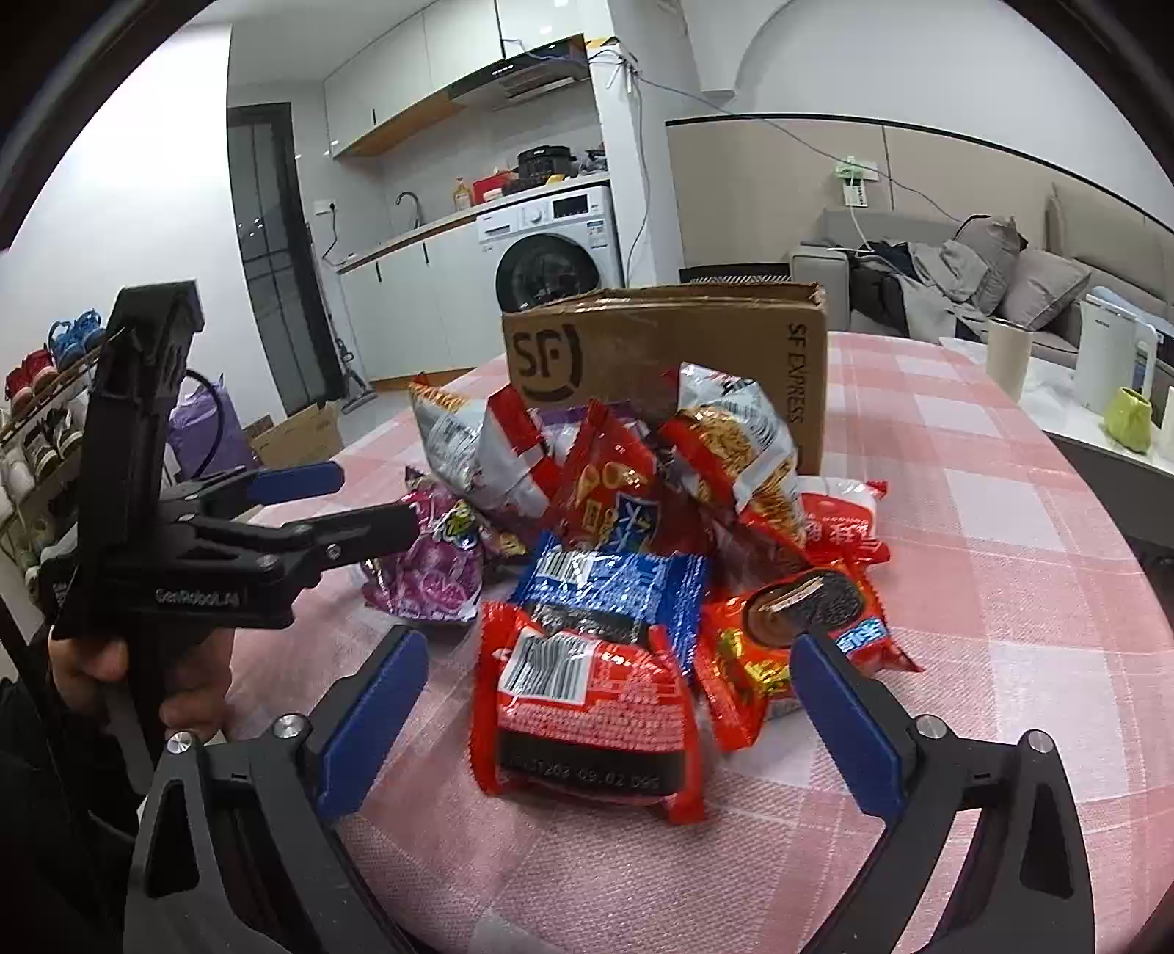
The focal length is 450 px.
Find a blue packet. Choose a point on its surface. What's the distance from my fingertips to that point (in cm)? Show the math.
Where the fingertips would meet: at (611, 633), depth: about 12.9 cm
Blue packet: at (609, 597), depth: about 16.6 cm
Forward = object depth - fingertip depth = 16.6 - 12.9 = 3.7 cm
Right of the fingertips: about -0.1 cm
Down from the fingertips: about -0.4 cm
Total distance = sqrt(forward^2 + right^2 + down^2) = sqrt(3.7^2 + (-0.1)^2 + (-0.4)^2) = 3.7 cm
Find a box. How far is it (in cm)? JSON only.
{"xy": [303, 439], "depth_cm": 132.2}
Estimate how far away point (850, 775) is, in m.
0.070
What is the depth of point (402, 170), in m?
2.210
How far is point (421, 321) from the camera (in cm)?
225.1
